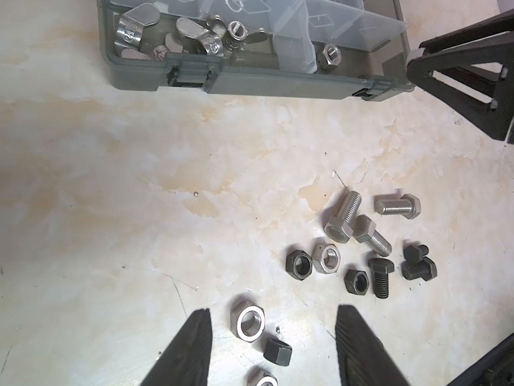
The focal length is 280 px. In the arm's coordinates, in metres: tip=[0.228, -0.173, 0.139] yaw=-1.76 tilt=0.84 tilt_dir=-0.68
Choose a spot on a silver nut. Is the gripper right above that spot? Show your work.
Silver nut: pixel (246, 315)
Where the gripper would land: (183, 281)
Offset right in the picture ≈ 0.047 m
Offset up in the picture ≈ -0.025 m
Picture right, in the arm's axes = (cos(yaw), sin(yaw)) = (cos(-1.76), sin(-1.76)) = (-0.188, -0.982)
Picture up, in the arm's axes = (-sin(yaw), cos(yaw)) = (0.982, -0.188)
Move = offset right × picture right + offset up × picture up = 0.047 × (-0.188, -0.982) + (-0.025) × (0.982, -0.188) = (-0.033, -0.041) m
Target = tip + move = (0.228, -0.173) + (-0.033, -0.041) = (0.195, -0.214) m
Length of the move = √((-0.033)² + (-0.041)²) = 0.053 m
Lined up (within 0.02 m)? 0.053 ≥ 0.02, so no
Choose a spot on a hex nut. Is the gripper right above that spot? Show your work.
Hex nut: pixel (355, 280)
Where the gripper would land: (183, 281)
Offset right in the picture ≈ 0.165 m
Offset up in the picture ≈ -0.008 m
Picture right, in the arm's axes = (cos(yaw), sin(yaw)) = (cos(-1.76), sin(-1.76)) = (-0.188, -0.982)
Picture up, in the arm's axes = (-sin(yaw), cos(yaw)) = (0.982, -0.188)
Move = offset right × picture right + offset up × picture up = 0.165 × (-0.188, -0.982) + (-0.008) × (0.982, -0.188) = (-0.039, -0.161) m
Target = tip + move = (0.228, -0.173) + (-0.039, -0.161) = (0.189, -0.334) m
Length of the move = √((-0.039)² + (-0.161)²) = 0.166 m
Lined up (within 0.02 m)? 0.166 ≥ 0.02, so no
